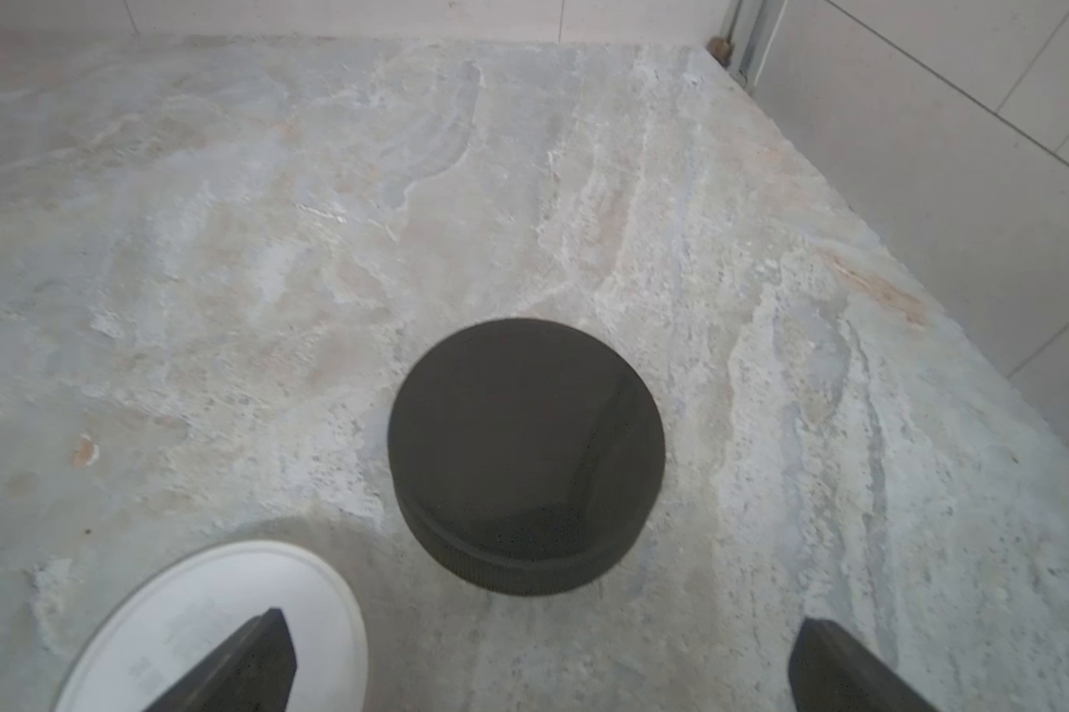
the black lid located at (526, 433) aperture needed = 8.3 centimeters
